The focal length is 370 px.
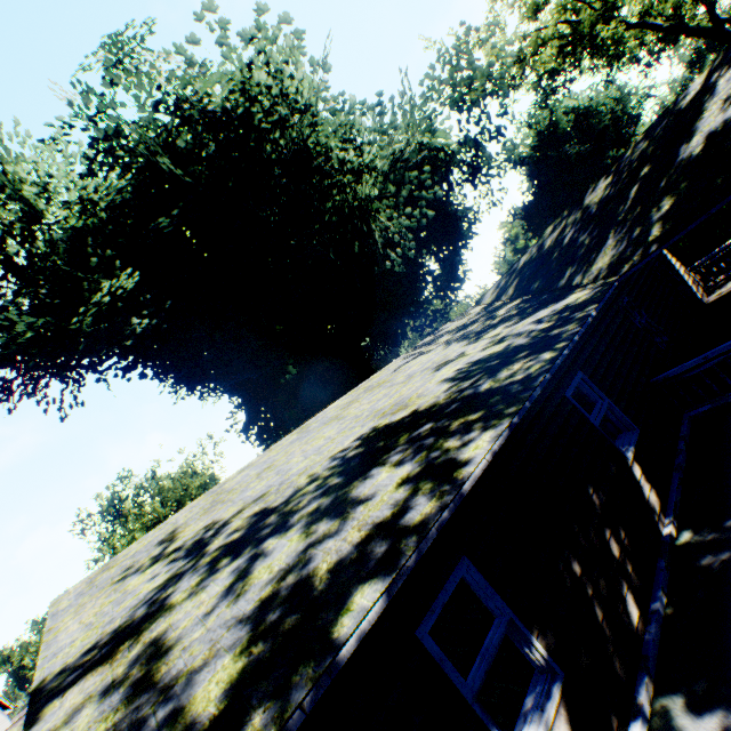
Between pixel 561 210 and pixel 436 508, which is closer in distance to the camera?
pixel 436 508

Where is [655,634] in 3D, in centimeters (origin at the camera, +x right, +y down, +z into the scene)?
(371, 345, 469)

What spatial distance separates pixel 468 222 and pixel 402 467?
2056cm

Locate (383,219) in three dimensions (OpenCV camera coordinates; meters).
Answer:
(0.71, -5.82, 14.60)

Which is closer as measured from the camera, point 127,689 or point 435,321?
point 127,689

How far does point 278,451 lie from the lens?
8375 mm

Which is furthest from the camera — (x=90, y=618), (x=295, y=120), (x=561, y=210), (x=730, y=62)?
(x=561, y=210)

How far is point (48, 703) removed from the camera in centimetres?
327

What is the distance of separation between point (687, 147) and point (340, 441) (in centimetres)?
963

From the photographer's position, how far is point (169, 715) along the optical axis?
7.77 ft

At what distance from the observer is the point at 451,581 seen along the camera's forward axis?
4.05 m

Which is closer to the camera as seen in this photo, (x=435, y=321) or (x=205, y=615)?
(x=205, y=615)

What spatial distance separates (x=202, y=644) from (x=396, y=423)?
11.9 feet

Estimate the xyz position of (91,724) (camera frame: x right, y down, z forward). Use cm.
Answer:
(-201, 263, 268)

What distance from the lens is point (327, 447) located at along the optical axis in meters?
6.57

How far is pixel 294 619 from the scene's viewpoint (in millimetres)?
2625

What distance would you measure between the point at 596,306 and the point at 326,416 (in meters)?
6.37

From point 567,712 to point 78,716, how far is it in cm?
456

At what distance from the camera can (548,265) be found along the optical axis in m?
11.0

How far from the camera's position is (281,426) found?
24.6 m

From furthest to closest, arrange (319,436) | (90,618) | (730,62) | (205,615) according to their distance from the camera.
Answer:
(730,62)
(319,436)
(90,618)
(205,615)

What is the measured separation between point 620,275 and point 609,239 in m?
1.76

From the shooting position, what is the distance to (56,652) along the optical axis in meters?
4.20
